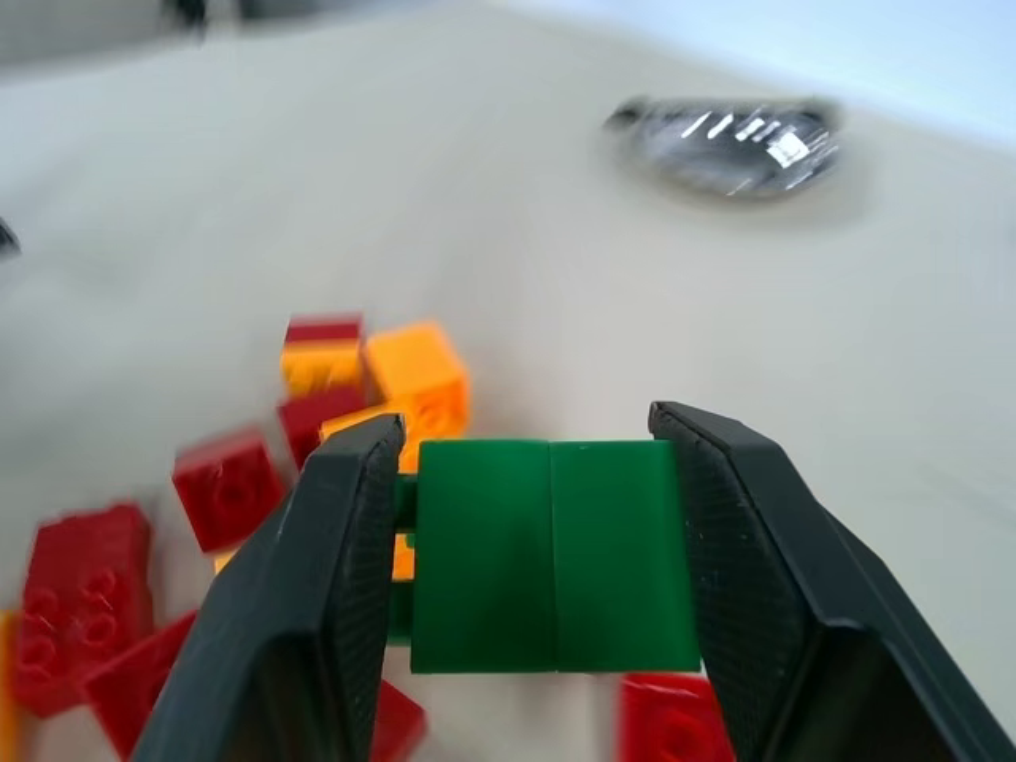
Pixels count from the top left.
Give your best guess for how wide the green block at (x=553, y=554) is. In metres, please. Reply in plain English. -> I'd say 0.037m.
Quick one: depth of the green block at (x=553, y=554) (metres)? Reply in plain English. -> Depth: 0.085m.
